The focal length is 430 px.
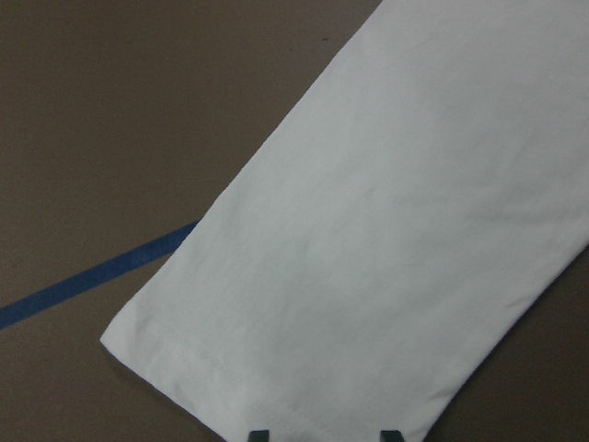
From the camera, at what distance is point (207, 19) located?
0.263 m

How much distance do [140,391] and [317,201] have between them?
115 millimetres

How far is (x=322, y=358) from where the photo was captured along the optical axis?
0.584 feet

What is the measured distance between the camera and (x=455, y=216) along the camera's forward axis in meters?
0.199

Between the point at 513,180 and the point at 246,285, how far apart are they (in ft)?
0.447

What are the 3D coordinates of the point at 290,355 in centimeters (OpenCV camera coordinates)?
(-0.2, 5.5, 17.9)

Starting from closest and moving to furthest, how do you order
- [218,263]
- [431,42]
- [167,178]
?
[218,263], [167,178], [431,42]

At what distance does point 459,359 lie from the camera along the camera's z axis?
174 mm

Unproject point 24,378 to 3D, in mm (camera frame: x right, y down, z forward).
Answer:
(-117, 67, 184)

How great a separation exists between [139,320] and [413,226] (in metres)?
0.131

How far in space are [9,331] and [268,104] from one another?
166 millimetres

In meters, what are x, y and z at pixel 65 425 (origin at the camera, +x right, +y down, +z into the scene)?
(-0.094, 0.083, 0.175)

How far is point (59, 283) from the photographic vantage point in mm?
200

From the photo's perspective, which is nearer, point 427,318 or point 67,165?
point 427,318

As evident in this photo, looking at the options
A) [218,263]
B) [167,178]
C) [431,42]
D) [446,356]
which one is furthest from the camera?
[431,42]

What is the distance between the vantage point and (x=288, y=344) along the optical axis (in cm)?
18.1

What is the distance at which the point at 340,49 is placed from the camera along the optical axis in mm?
246

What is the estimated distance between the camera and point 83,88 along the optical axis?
0.810 ft

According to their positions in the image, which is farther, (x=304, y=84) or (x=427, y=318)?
(x=304, y=84)

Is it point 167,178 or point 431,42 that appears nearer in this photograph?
point 167,178

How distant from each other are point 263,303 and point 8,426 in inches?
4.59

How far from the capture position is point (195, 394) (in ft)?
0.577

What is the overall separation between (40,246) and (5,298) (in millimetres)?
28
